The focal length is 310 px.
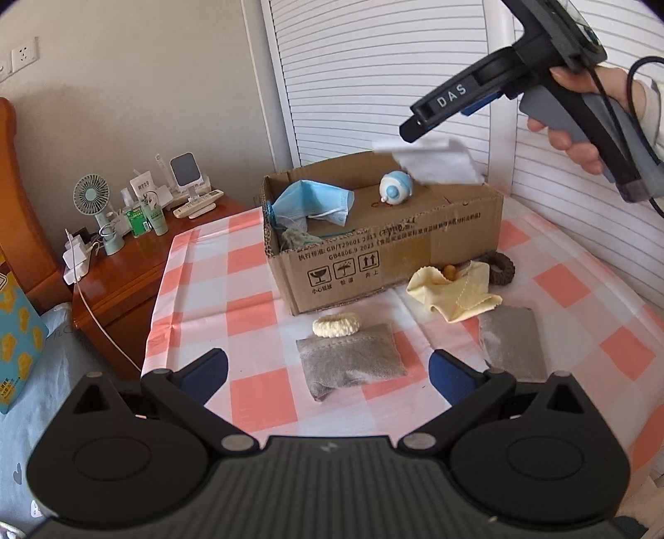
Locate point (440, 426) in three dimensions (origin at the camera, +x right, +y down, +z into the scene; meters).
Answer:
(0.026, 0.035, 0.065)

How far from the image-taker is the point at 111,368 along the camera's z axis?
22.27 inches

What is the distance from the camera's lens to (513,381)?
0.08 metres

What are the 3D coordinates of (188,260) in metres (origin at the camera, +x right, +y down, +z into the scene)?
(-0.213, -0.027, 0.436)

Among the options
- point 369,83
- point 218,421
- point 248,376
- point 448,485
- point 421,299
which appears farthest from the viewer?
point 369,83

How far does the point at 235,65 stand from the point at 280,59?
0.15 m

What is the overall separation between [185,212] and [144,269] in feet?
0.64

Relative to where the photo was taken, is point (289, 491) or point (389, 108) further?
point (389, 108)

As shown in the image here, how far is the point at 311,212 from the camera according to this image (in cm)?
42.5

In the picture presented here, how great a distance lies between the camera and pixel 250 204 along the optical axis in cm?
110.8

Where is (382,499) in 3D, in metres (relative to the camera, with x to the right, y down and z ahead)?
(0.009, 0.039, 0.044)

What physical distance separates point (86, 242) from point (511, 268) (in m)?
0.96

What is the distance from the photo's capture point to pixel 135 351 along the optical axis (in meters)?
0.59

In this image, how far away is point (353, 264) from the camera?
0.29 meters

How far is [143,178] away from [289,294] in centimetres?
54.3

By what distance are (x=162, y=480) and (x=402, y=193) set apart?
1.387ft

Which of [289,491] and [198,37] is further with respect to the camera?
[198,37]

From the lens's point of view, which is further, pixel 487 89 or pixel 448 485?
pixel 487 89

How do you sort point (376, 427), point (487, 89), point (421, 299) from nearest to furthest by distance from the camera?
1. point (487, 89)
2. point (376, 427)
3. point (421, 299)

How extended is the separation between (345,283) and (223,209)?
1.720 ft

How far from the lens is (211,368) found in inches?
4.71

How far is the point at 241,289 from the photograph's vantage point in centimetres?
36.6

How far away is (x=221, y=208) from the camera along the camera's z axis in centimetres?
72.0
